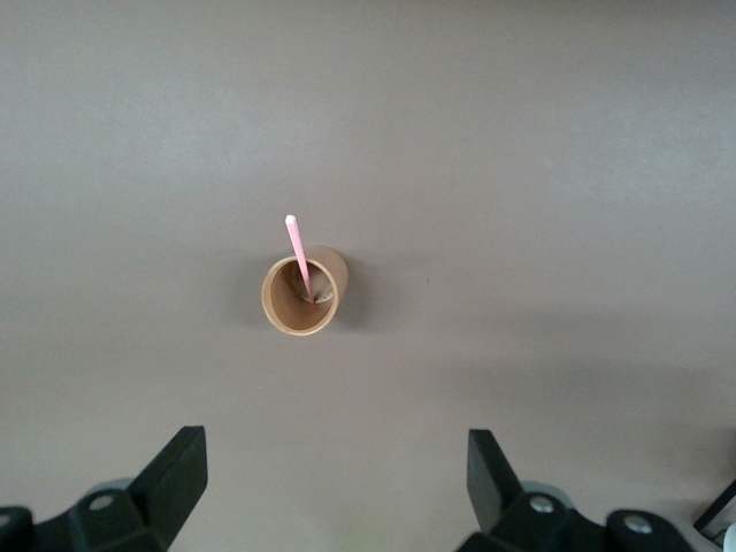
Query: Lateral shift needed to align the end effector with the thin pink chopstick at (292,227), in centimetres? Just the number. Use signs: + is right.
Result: -5.3
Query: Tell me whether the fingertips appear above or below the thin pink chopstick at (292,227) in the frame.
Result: below
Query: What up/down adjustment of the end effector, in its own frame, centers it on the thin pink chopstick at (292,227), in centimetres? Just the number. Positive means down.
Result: -7.7
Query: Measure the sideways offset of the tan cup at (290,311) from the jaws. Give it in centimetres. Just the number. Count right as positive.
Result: -7.8
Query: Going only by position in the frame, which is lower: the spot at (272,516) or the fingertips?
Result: the spot at (272,516)
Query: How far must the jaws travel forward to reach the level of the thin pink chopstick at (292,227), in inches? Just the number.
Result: 8.8
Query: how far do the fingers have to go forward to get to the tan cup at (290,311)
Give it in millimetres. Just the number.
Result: 349
